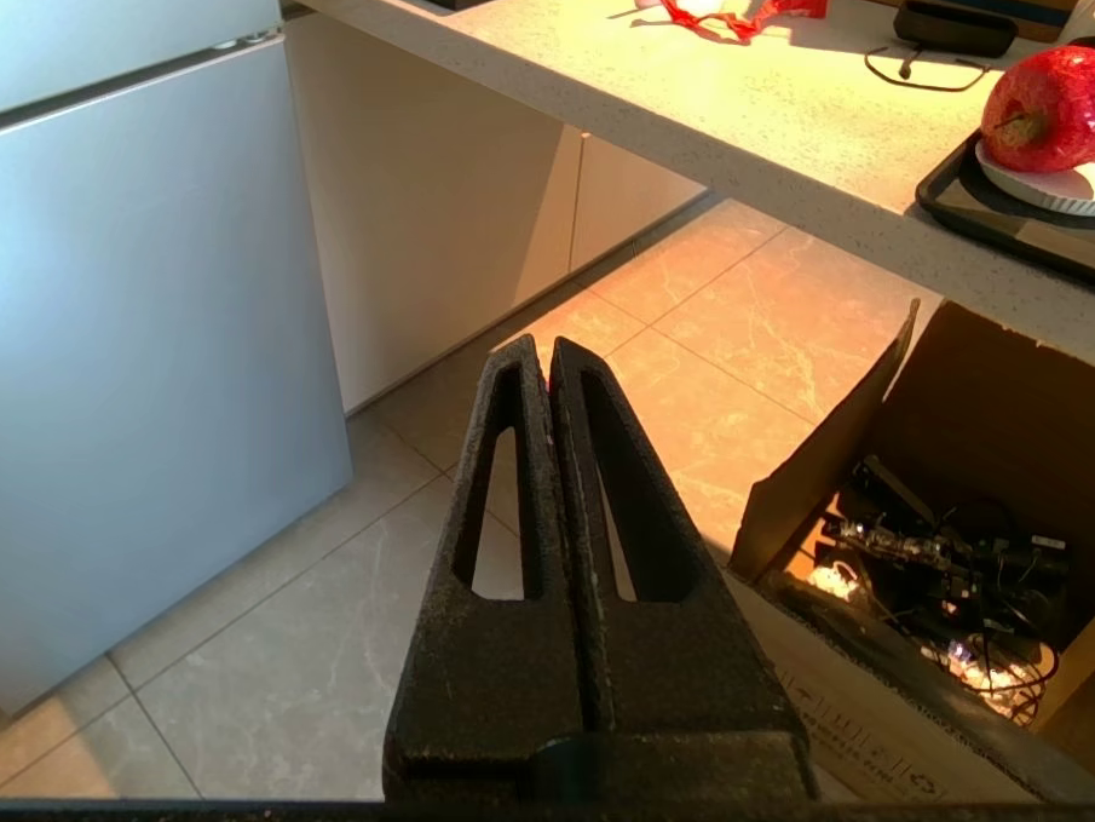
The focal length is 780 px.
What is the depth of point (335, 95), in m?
0.985
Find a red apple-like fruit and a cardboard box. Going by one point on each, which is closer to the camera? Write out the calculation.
Red apple-like fruit: at (1065, 99), depth ≈ 46.1 cm
Cardboard box: at (985, 414), depth ≈ 105.1 cm
Depths: 46.1 < 105.1
Answer: red apple-like fruit
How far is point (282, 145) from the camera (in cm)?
88.0
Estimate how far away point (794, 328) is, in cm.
158.3
